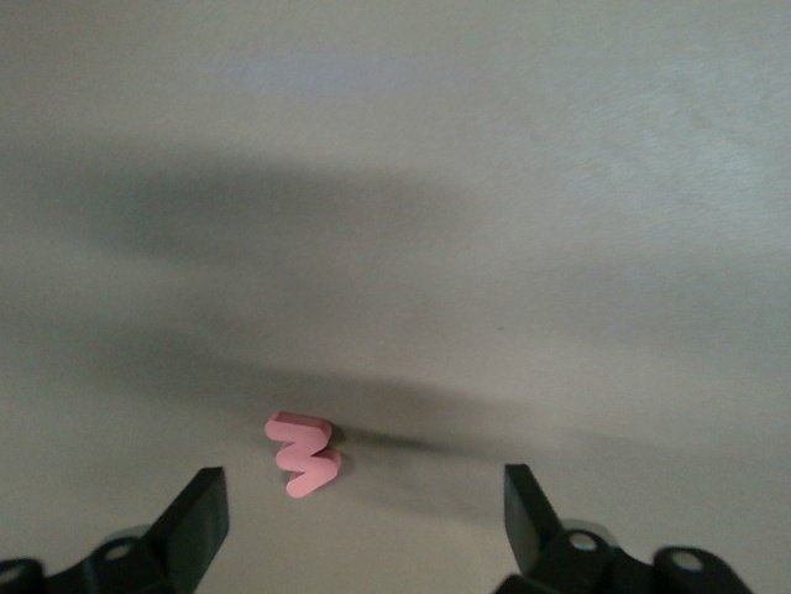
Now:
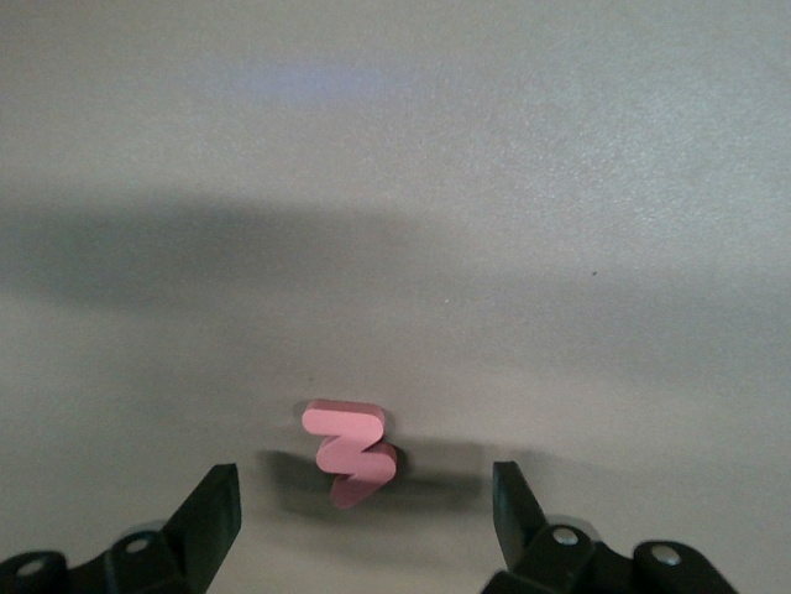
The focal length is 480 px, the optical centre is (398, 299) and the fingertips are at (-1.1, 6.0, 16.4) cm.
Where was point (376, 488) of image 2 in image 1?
[323, 483]
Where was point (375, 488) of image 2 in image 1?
[322, 483]
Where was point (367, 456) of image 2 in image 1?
[315, 459]
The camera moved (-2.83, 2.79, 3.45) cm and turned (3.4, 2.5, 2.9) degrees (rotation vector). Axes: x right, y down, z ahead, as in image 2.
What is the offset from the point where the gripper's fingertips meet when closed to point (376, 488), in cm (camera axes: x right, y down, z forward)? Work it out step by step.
In image 1: (323, 483)
Lens distortion: small
Corrected for the turn = (323, 483) rotated by (-3.4, -2.5, -2.9) degrees = (310, 522)
Parallax in x = 310 - 376 = -66 px
Pixels from centre = 310 - 398 = -88 px
Depth = (focal length · move right - pixels from centre · move ahead) / parallax = (480 · (-2.83) - (-88) · 3.45) / (-66) = (-1358.4 - (-303.6)) / (-66) = -1054.8 / (-66) = 16.0 cm
Right of the camera = (x - centre x) · depth / focal length = (376 - 398) · 16.0 / 480 = -0.7 cm
Down from the camera = (y - centre y) · depth / focal length = (488 - 299) · 16.0 / 480 = 6.3 cm
From the fingertips = (right, down, depth) - fingertips = (-0.7, 6.3, 16.0) - (-1.1, 6.0, 16.4) = (0.4, 0.3, -0.4) cm
Between the fingers? yes
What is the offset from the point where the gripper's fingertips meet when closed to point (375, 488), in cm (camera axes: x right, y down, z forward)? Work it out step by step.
In image 1: (322, 483)
Lens distortion: small
Corrected for the turn = (322, 483) rotated by (-3.4, -2.5, -2.9) degrees = (309, 522)
Parallax in x = 309 - 375 = -66 px
Pixels from centre = 309 - 398 = -89 px
Depth = (focal length · move right - pixels from centre · move ahead) / parallax = (480 · (-2.83) - (-89) · 3.45) / (-66) = (-1358.4 - (-307.05)) / (-66) = -1051.35 / (-66) = 15.9 cm
Right of the camera = (x - centre x) · depth / focal length = (375 - 398) · 15.9 / 480 = -0.8 cm
Down from the camera = (y - centre y) · depth / focal length = (488 - 299) · 15.9 / 480 = 6.3 cm
From the fingertips = (right, down, depth) - fingertips = (-0.8, 6.3, 15.9) - (-1.1, 6.0, 16.4) = (0.3, 0.3, -0.5) cm
Between the fingers? yes
